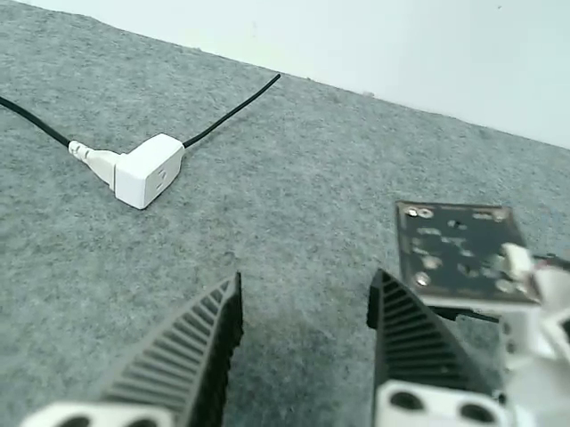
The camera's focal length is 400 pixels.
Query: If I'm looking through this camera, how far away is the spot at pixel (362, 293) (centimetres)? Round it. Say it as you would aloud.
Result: twenty-two centimetres
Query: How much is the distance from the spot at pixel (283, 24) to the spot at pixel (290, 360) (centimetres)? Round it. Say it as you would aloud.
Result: twenty-eight centimetres
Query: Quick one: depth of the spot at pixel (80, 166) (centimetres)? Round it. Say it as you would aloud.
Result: twenty centimetres
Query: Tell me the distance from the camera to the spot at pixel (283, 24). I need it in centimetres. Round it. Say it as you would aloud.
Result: thirty-five centimetres
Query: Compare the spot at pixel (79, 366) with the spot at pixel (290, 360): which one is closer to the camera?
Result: the spot at pixel (79, 366)
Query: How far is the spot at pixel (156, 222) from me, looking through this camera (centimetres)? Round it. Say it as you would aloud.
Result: twenty centimetres
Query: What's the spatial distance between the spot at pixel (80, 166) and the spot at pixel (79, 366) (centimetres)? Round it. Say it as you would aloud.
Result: ten centimetres
